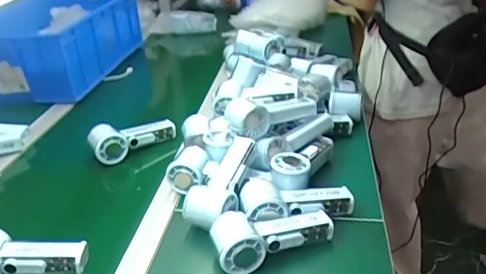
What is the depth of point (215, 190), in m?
0.629
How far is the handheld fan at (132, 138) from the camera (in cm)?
84.7
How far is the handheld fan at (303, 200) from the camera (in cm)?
62.6
